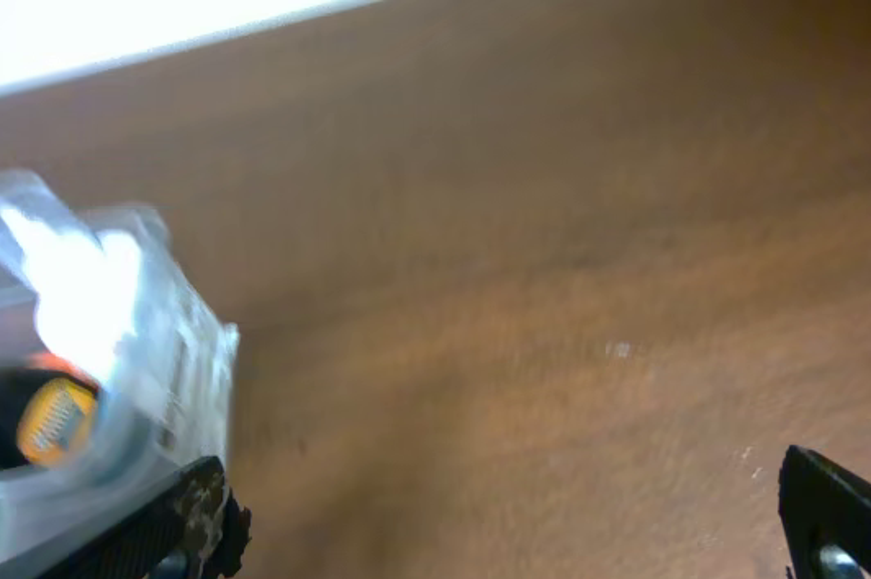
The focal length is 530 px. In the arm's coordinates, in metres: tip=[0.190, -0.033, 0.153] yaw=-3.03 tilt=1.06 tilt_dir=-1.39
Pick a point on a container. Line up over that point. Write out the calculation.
Container: at (79, 291)
Going straight down, the gripper lands: below the picture
Offset right in the picture ≈ -0.174 m
Offset up in the picture ≈ 0.098 m
Picture right, in the arm's axes = (cos(yaw), sin(yaw)) = (cos(-3.03), sin(-3.03)) = (-0.994, -0.111)
Picture up, in the arm's axes = (-sin(yaw), cos(yaw)) = (0.111, -0.994)
Move = offset right * picture right + offset up * picture up = -0.174 * (-0.994, -0.111) + 0.098 * (0.111, -0.994) = (0.184, -0.078) m
Goal = tip + move = (0.190, -0.033) + (0.184, -0.078) = (0.374, -0.111) m
Length of the move = sqrt(0.184^2 + (-0.078)^2) = 0.200 m
Lined up before moving (within 0.02 m)? 0.200 >= 0.02, so no
